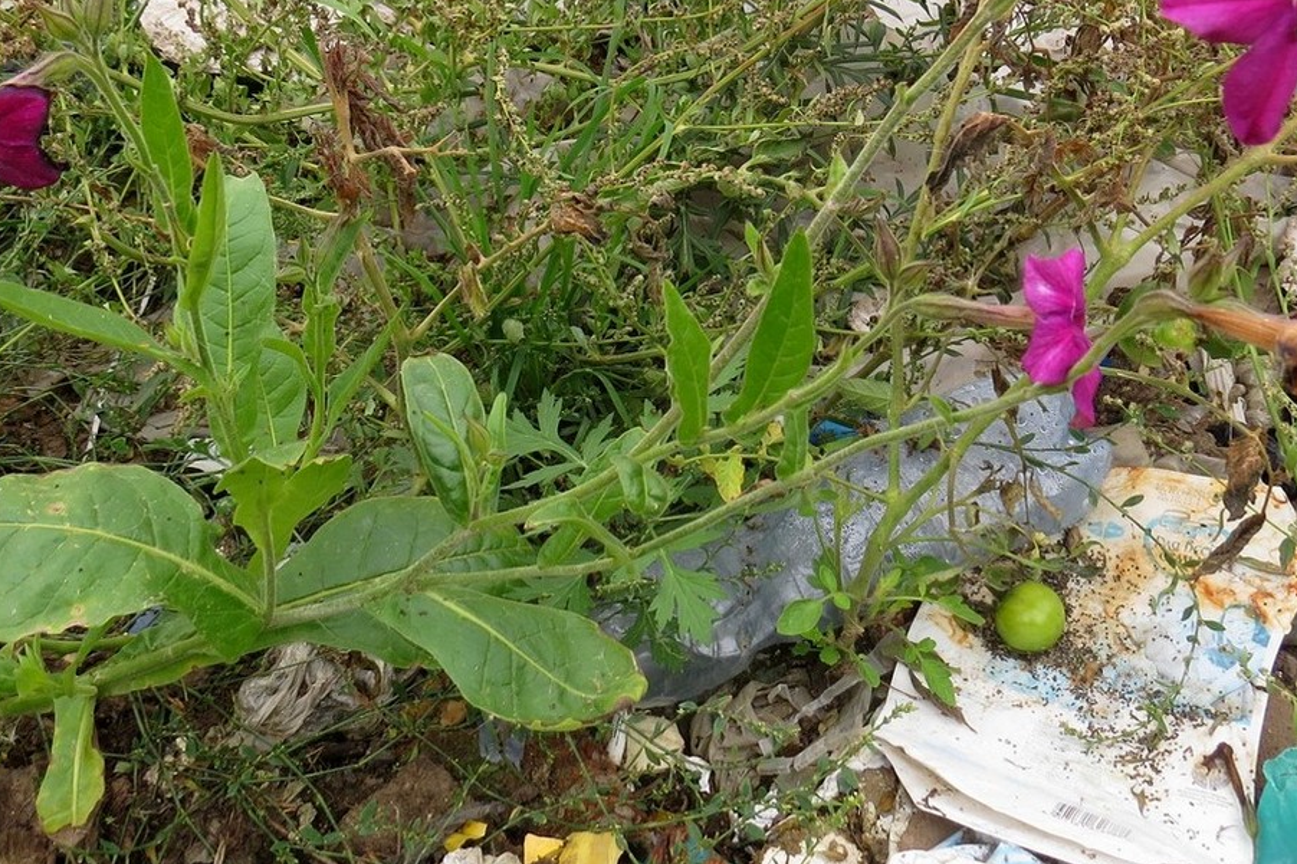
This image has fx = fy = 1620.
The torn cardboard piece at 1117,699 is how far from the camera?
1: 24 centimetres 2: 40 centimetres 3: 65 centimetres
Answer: 3: 65 centimetres
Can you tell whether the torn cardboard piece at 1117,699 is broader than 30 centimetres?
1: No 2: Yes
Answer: 1: No
